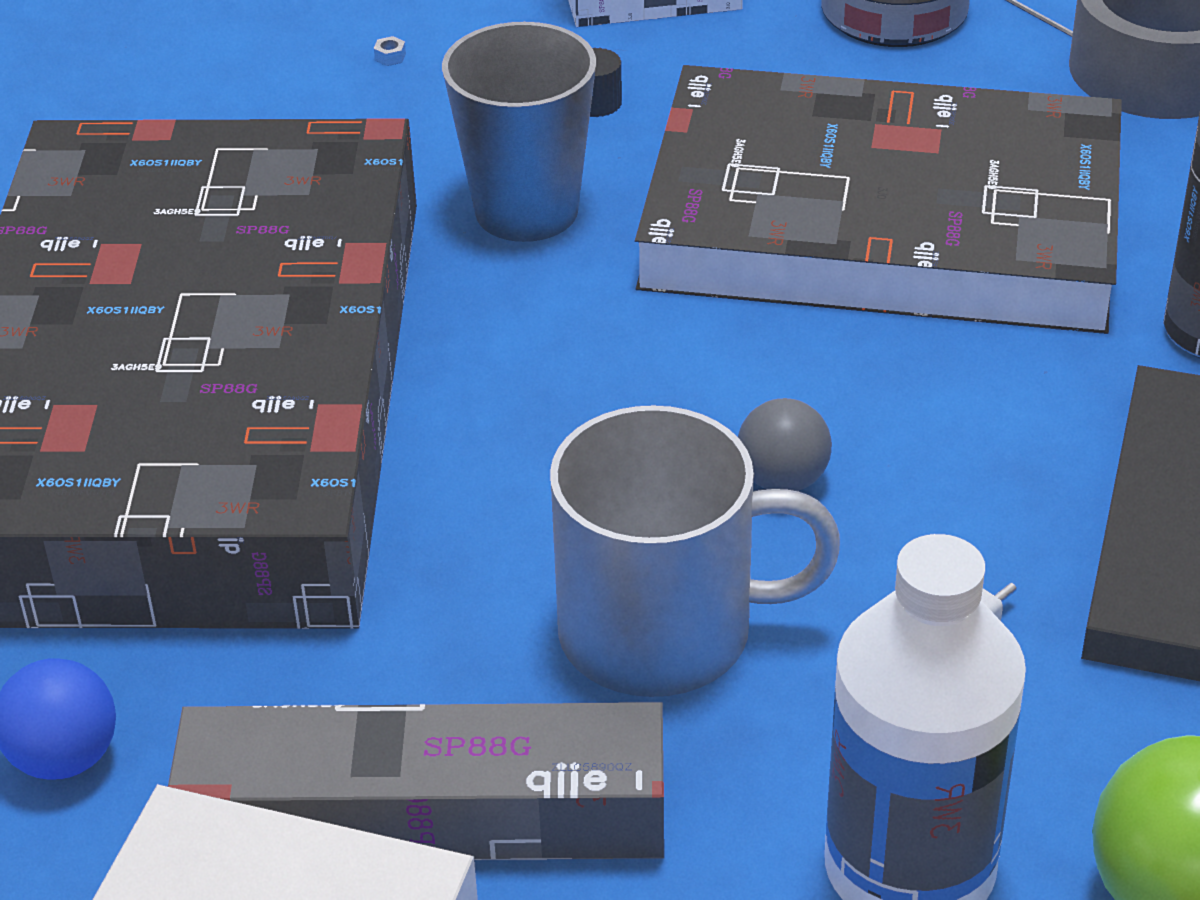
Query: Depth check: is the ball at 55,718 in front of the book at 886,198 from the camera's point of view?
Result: yep
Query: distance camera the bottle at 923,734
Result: 832 mm
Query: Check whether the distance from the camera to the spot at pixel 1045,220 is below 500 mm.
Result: nope
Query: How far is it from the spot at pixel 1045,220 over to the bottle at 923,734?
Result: 426 mm
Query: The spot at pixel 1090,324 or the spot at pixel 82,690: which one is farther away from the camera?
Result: the spot at pixel 1090,324
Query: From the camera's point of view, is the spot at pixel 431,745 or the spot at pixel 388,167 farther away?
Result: the spot at pixel 388,167
